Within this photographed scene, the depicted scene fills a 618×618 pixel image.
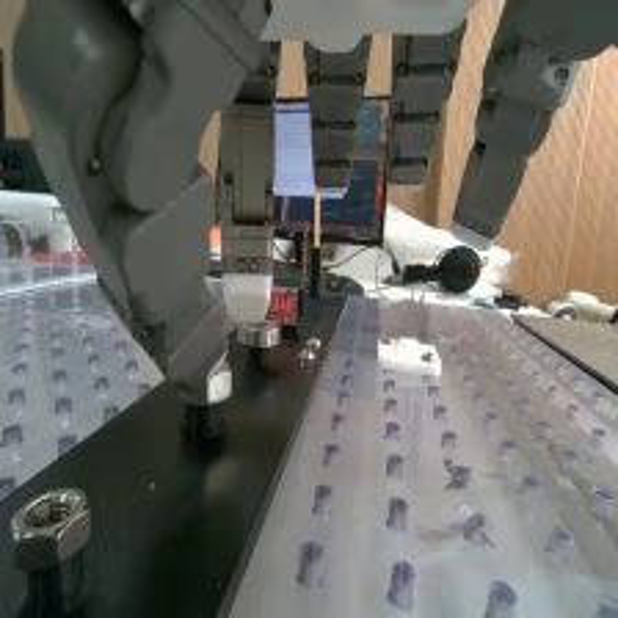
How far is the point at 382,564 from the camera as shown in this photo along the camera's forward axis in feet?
0.334

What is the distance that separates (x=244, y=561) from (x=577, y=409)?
0.627 feet

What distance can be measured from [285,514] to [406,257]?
104.9 centimetres

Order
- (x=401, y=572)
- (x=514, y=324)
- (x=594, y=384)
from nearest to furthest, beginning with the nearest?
(x=401, y=572)
(x=594, y=384)
(x=514, y=324)

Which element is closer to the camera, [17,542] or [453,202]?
[17,542]

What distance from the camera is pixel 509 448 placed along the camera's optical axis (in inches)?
6.29

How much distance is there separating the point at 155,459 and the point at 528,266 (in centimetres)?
273.6

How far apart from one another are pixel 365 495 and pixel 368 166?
0.995m

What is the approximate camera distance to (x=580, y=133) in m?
2.335

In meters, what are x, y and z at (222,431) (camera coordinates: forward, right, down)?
(0.142, -0.034, 0.035)

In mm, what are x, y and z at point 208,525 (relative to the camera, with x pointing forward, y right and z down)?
(100, -28, 44)

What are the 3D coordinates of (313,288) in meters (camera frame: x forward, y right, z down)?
(0.390, 0.000, -0.015)

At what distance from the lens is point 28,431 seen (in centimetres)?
14.7

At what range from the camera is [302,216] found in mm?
1105

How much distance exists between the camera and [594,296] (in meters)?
2.431

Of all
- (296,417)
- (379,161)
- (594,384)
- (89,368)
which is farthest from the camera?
(379,161)

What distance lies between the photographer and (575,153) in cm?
234.7

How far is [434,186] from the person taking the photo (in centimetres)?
260.5

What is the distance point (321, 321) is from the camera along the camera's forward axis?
298 mm

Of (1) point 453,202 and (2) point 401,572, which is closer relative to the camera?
(2) point 401,572

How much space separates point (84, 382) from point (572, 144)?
2.878m
